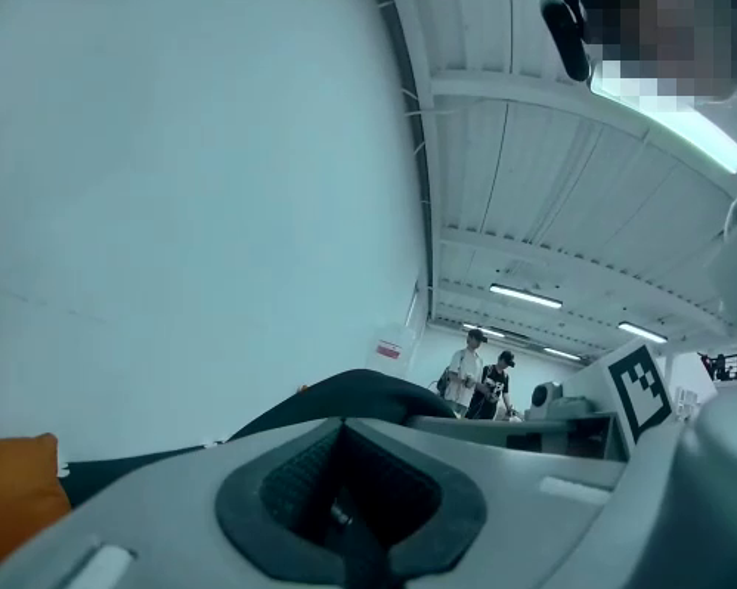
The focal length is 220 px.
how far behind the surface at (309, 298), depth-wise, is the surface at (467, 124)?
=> 65.7 centimetres
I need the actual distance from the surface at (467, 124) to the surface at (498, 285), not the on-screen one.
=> 242.8 centimetres
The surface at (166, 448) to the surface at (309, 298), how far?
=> 66.2 centimetres
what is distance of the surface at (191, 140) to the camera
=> 31.1 centimetres
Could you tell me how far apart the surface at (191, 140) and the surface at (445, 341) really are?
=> 521.1 centimetres
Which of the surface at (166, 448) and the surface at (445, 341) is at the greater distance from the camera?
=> the surface at (445, 341)
